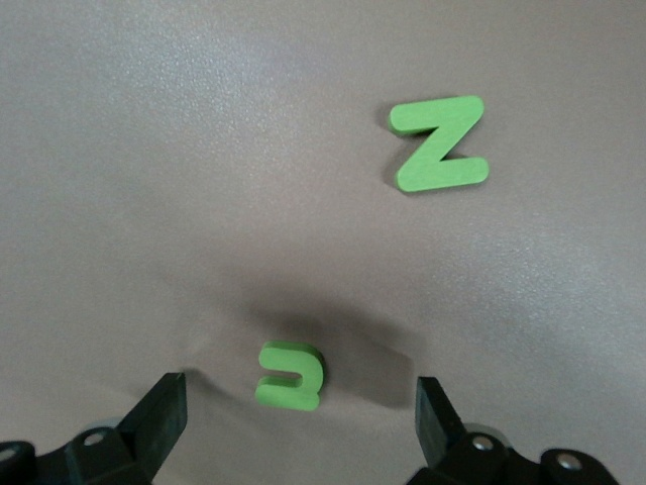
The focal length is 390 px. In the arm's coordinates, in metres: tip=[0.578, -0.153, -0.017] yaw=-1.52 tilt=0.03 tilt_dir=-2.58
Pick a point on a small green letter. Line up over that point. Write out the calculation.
Small green letter: at (311, 375)
Spot straight below the gripper: (301, 394)
Offset right in the image: about 0.005 m
Offset up in the image: about 0.017 m
Image right, in the arm's axes = (cos(yaw), sin(yaw)) = (cos(-1.52), sin(-1.52)) = (0.051, -0.999)
Image up, in the arm's axes = (-sin(yaw), cos(yaw)) = (0.999, 0.051)
Move = offset right * image right + offset up * image up = 0.005 * (0.051, -0.999) + 0.017 * (0.999, 0.051) = (0.017, -0.004) m
Target = tip + move = (0.578, -0.153) + (0.017, -0.004) = (0.595, -0.157) m
Length of the move = sqrt(0.017^2 + (-0.004)^2) = 0.017 m
Lined up before moving (within 0.02 m)? 0.017 < 0.02, so yes
